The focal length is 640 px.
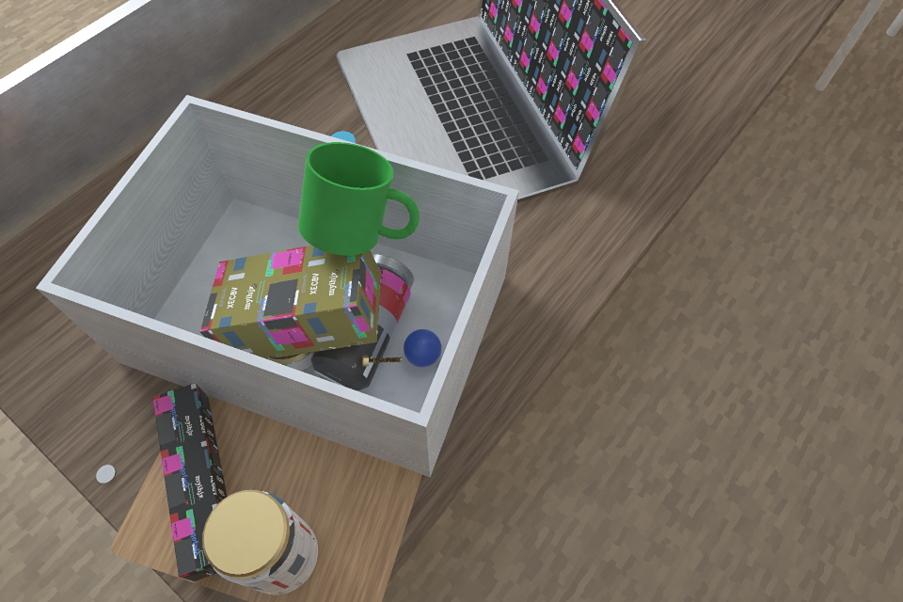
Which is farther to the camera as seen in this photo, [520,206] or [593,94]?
[520,206]

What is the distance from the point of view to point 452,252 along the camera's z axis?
768mm

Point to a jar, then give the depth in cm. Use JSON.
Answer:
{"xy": [260, 543], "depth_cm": 51.1}

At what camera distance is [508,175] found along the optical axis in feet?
2.81

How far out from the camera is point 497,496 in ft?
4.35

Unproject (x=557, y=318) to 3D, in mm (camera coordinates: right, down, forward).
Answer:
(126, 21, 766)

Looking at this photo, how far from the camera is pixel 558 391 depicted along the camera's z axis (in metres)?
1.44

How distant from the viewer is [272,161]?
73.8 centimetres

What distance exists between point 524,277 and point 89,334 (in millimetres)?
486

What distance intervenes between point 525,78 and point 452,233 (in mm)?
320

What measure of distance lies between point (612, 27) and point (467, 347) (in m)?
0.39

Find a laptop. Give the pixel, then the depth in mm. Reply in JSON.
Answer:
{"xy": [499, 90], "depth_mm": 930}

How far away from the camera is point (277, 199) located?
80.8 cm

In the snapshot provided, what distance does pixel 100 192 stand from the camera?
850 millimetres

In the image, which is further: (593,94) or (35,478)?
(35,478)

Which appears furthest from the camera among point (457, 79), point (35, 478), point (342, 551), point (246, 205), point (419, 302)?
point (35, 478)

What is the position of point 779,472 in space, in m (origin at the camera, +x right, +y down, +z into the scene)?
(0.691, 0.362, 1.355)

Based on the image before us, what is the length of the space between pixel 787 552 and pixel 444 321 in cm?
97.8

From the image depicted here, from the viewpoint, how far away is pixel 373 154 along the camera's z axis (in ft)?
2.10
